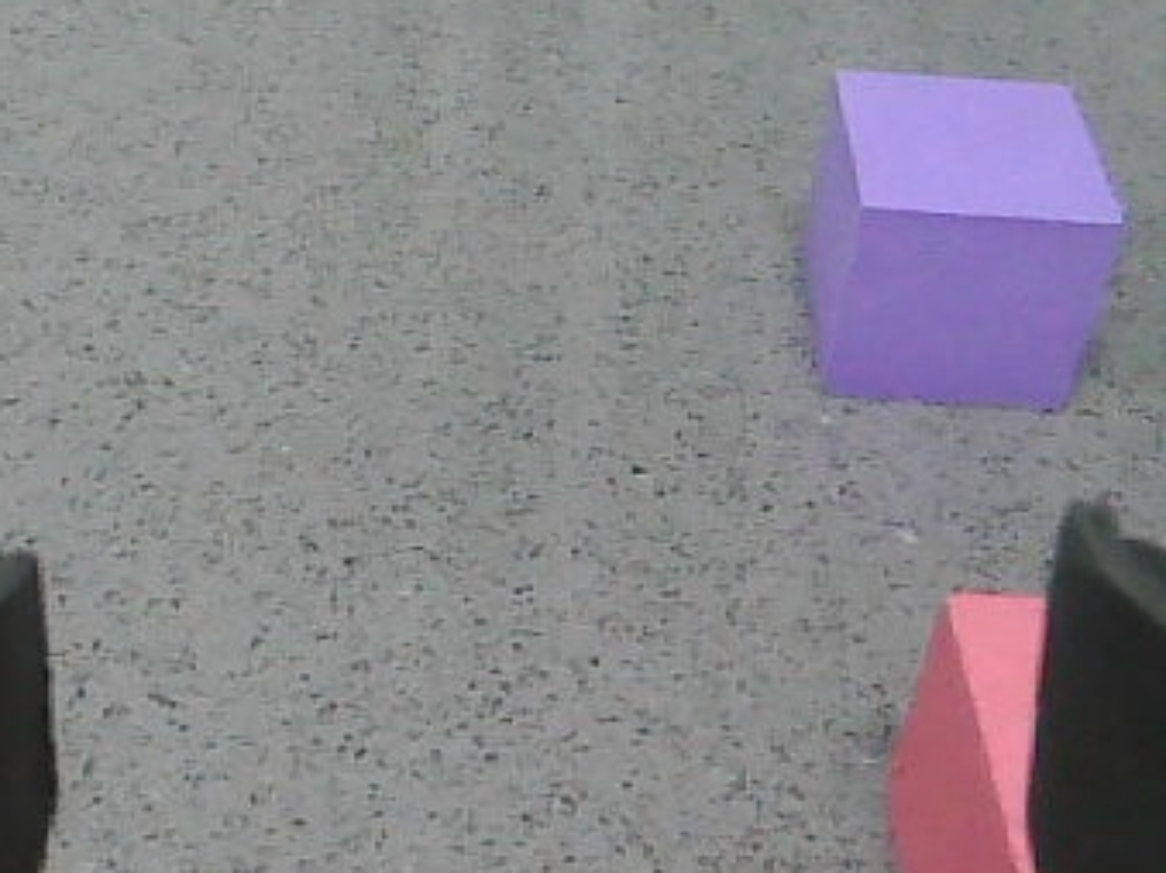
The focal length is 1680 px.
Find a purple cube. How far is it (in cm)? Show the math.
Location: (964, 218)
Edges: (956, 398), (975, 79)
Span in pixels = √((975 − 956)² + (398 − 79)²) = 320 px
Physical span ≈ 8.1 cm
Distance from the camera = focal length × physical span ÷ span in pixels = 1680 × 8.1 ÷ 320 = 42.5 cm
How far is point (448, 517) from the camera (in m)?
0.385
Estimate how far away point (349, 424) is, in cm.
40.7
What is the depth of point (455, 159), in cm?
49.7
